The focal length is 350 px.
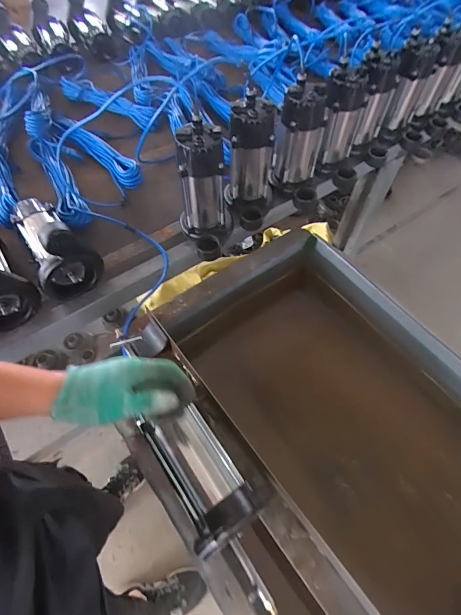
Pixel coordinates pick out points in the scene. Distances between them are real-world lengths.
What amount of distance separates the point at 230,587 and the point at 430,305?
2.096 meters

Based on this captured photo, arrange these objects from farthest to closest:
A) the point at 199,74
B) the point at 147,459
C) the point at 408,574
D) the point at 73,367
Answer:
the point at 199,74 > the point at 408,574 > the point at 147,459 > the point at 73,367

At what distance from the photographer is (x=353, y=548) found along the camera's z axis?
0.694 metres

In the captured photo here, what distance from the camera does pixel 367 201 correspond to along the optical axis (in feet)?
3.928

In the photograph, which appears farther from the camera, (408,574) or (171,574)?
(171,574)

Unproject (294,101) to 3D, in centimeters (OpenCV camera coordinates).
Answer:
(13.2, -42.3, 71.6)

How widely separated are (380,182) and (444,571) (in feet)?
3.348

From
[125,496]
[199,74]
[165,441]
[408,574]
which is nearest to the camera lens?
[165,441]

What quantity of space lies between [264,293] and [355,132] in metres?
0.457

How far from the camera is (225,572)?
1.598ft

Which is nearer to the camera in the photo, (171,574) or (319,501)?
(319,501)

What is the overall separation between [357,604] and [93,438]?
3.294 feet

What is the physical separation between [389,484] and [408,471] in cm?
4.9

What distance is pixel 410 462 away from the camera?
28.95 inches

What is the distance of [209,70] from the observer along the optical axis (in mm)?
1012

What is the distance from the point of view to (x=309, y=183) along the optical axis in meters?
0.852

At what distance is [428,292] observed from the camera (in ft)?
6.966

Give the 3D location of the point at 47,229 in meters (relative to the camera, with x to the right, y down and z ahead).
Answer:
(-0.314, -0.135, 0.598)

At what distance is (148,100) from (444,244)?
6.003 feet

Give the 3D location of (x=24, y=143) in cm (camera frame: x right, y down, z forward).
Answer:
(-53.3, -42.4, 89.8)

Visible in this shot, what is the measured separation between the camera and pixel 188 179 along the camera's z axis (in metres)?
0.658

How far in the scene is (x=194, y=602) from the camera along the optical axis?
1032 millimetres

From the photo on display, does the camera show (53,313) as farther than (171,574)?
No
